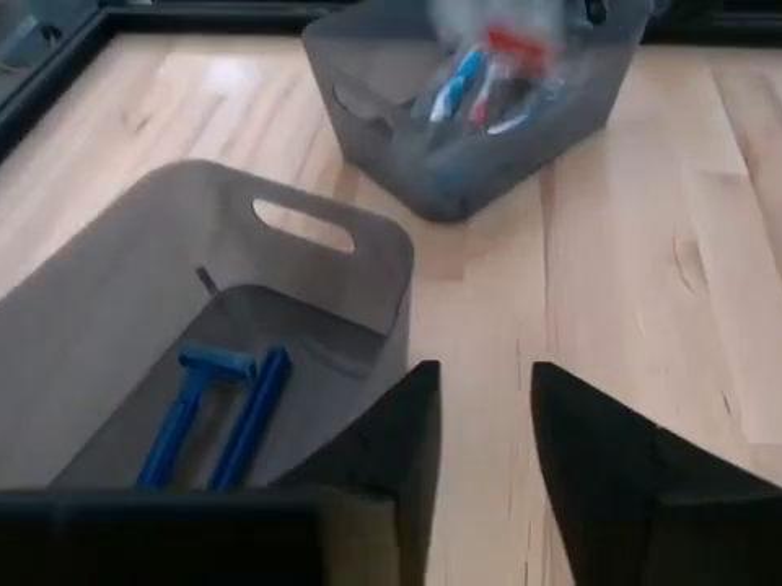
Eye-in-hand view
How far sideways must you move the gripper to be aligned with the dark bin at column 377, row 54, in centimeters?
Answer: left 5.6 centimeters
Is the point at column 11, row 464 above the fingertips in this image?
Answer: no
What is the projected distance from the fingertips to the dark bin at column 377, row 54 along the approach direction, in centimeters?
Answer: roughly 31.0 centimeters
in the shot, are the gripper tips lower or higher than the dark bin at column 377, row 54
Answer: lower
